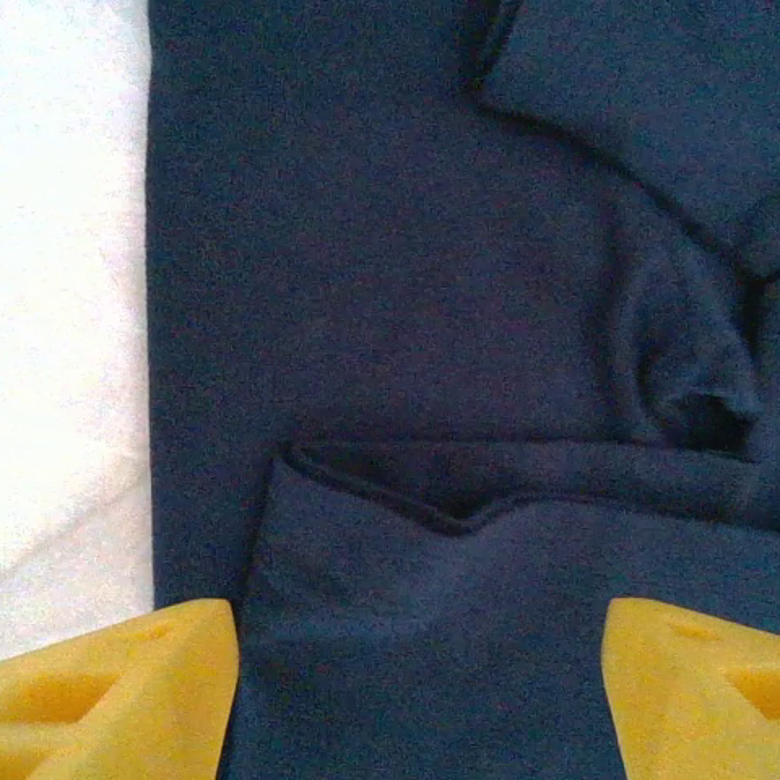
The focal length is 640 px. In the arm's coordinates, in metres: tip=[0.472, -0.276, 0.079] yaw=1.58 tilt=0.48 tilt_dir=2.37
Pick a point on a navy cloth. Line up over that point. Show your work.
Navy cloth: at (574, 364)
Spot straight below the gripper: (355, 546)
Error right in the image: about 0.053 m
Error up in the image: about 0.035 m
Image right, in the arm's axes = (cos(yaw), sin(yaw)) = (cos(1.58), sin(1.58)) = (-0.009, 1.000)
Image up, in the arm's axes = (-sin(yaw), cos(yaw)) = (-1.000, -0.009)
Move = error right * image right + error up * image up = 0.053 * (-0.009, 1.000) + 0.035 * (-1.000, -0.009) = (-0.035, 0.053) m
Goal = tip + move = (0.472, -0.276) + (-0.035, 0.053) = (0.437, -0.223) m
Distance to move = sqrt((-0.035)^2 + 0.053^2) = 0.064 m
Already lined up (within 0.02 m)? 0.064 >= 0.02, so no
